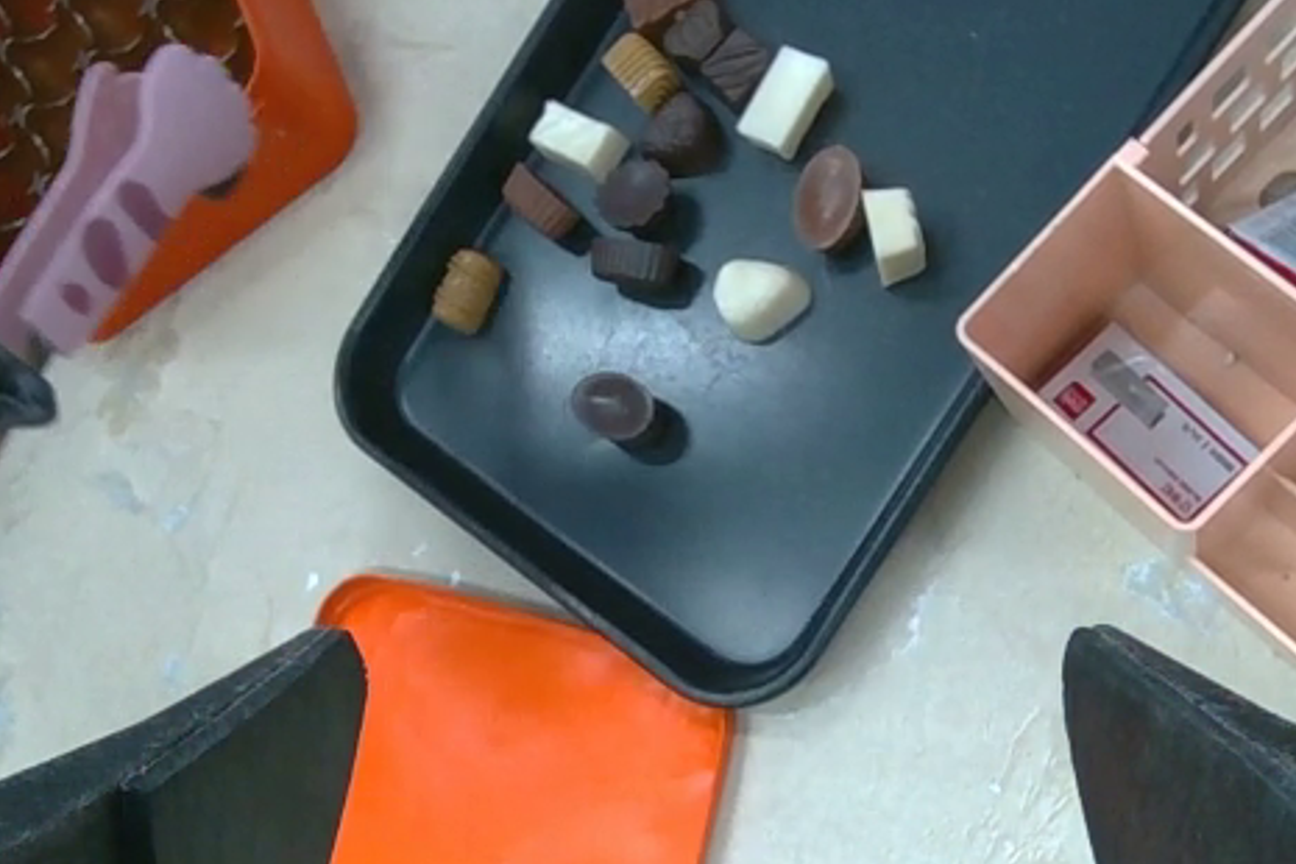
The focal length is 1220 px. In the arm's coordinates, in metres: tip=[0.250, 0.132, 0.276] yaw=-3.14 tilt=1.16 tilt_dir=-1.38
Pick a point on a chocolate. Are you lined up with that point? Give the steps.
Chocolate: pixel (826, 207)
Where the gripper would land if lowered straight down: (1038, 744)
Gap right in the picture ≈ -0.060 m
Gap up in the picture ≈ 0.187 m
Picture right, in the arm's axes = (cos(yaw), sin(yaw)) = (cos(-3.14), sin(-3.14)) = (-1.000, -0.002)
Picture up, in the arm's axes = (-sin(yaw), cos(yaw)) = (0.002, -1.000)
Move = gap right · picture right + gap up · picture up = -0.060 · (-1.000, -0.002) + 0.187 · (0.002, -1.000) = (0.060, -0.187) m
New position = tip + move = (0.250, 0.132) + (0.060, -0.187) = (0.310, -0.055) m
Length of the move = √(0.060² + (-0.187)²) = 0.196 m
Lined up (within 0.02 m)? 0.196 ≥ 0.02, so no
